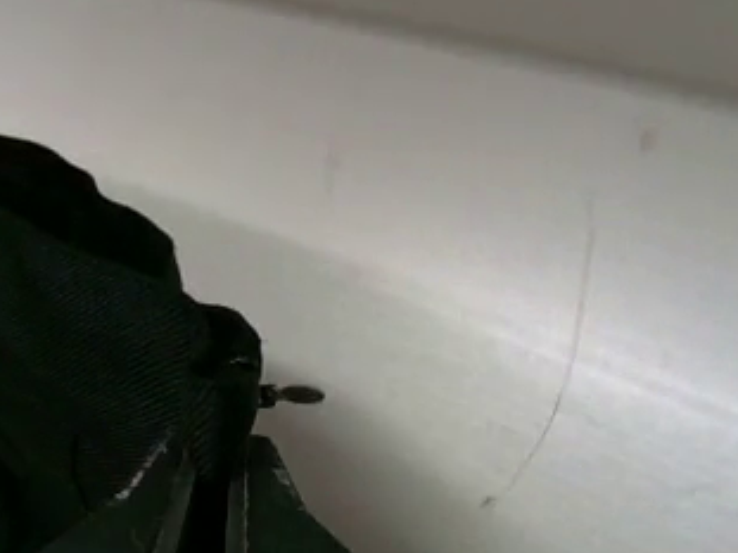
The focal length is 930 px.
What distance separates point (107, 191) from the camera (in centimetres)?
48.3

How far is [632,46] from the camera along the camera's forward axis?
381 millimetres

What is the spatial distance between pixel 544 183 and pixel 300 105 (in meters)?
0.127

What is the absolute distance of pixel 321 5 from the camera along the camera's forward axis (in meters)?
0.453

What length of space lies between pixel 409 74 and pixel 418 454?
0.584ft

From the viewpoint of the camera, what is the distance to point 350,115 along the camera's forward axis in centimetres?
45.2

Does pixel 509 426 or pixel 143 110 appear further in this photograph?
pixel 143 110

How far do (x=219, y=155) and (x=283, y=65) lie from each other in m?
0.055

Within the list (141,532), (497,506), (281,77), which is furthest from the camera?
(281,77)

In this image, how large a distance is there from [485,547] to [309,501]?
0.253 ft

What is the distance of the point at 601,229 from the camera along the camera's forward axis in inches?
15.69

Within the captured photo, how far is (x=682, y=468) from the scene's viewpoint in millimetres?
360

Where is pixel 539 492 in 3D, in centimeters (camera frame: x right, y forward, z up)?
(6.7, 37.1, -8.6)

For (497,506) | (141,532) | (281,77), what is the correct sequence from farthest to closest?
(281,77), (497,506), (141,532)

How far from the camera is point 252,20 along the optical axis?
485 mm

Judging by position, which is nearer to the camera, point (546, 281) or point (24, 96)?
point (546, 281)

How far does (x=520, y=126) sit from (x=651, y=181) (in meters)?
0.061

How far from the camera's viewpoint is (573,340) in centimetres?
38.7

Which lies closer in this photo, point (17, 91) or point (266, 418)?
point (266, 418)

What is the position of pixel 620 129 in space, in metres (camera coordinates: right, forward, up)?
(0.104, 0.410, 0.061)

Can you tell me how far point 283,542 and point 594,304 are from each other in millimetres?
311

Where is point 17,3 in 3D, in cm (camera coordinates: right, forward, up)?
(-20.8, 54.3, 16.2)

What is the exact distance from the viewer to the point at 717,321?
37.4 centimetres
